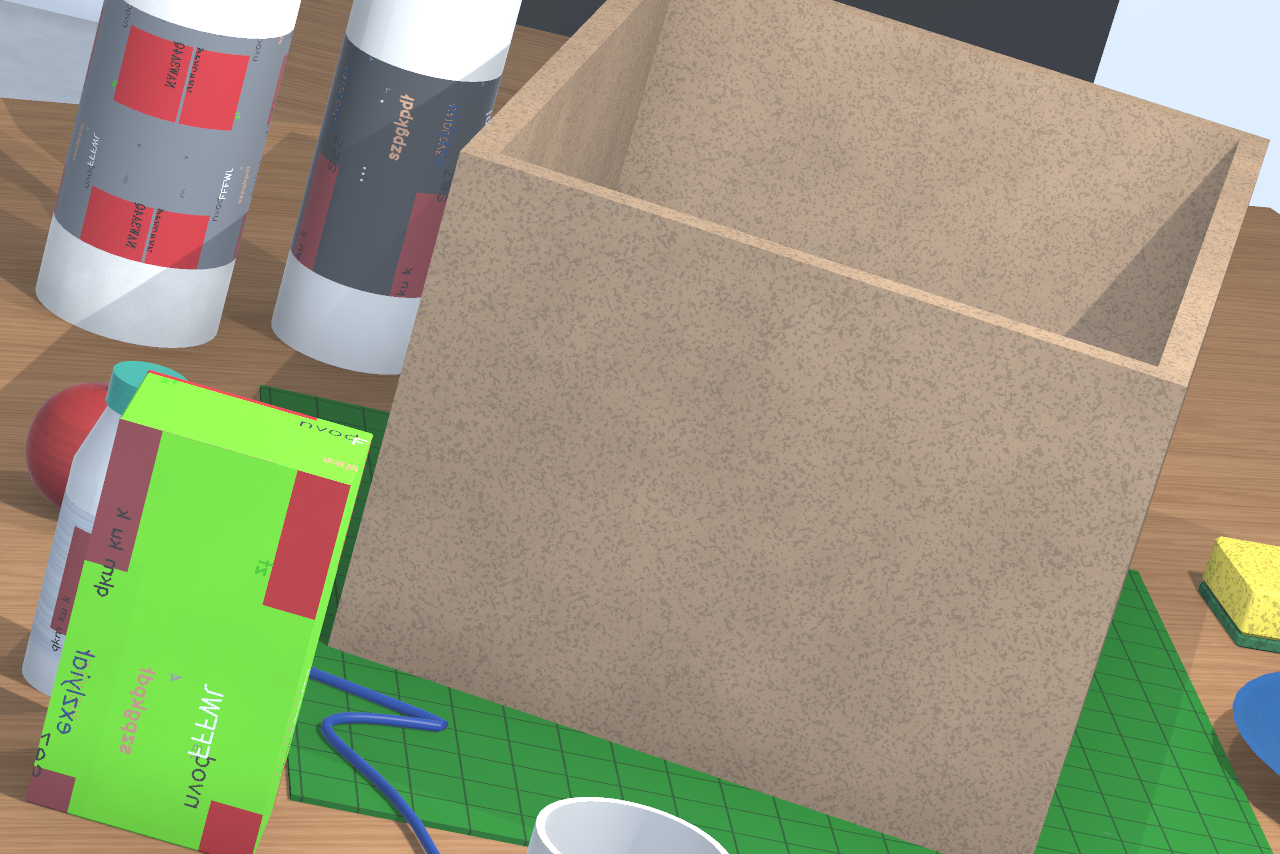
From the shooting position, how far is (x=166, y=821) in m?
1.802

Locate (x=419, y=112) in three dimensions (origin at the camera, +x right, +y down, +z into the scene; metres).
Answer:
(-0.102, -0.146, 2.268)

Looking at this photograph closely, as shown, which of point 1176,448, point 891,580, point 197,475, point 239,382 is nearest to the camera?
point 197,475

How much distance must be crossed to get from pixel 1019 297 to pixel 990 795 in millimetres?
401

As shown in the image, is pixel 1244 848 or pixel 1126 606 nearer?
pixel 1244 848

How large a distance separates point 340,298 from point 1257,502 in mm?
500

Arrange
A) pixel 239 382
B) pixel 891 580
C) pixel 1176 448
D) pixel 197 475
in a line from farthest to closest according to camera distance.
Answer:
pixel 1176 448 → pixel 239 382 → pixel 891 580 → pixel 197 475

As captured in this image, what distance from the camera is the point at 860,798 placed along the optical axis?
1.976m

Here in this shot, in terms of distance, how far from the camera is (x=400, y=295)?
2303mm

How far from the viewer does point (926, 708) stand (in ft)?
6.426

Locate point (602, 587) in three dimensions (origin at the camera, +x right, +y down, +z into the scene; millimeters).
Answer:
(-15, 65, 1971)

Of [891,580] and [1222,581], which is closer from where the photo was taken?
[891,580]

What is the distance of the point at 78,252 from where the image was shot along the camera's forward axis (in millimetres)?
2262

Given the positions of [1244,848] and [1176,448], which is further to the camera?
[1176,448]

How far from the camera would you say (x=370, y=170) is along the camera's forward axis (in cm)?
227.9

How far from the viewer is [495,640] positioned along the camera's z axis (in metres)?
1.988

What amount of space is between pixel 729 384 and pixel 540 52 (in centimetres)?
159.4

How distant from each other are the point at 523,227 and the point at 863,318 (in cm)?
14.0

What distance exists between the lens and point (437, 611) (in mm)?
1989

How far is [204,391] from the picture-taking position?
179.6cm

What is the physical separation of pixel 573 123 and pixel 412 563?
0.237 m

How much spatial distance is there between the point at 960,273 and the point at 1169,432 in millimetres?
413

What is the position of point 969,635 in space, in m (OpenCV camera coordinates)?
(0.131, 0.083, 1.946)
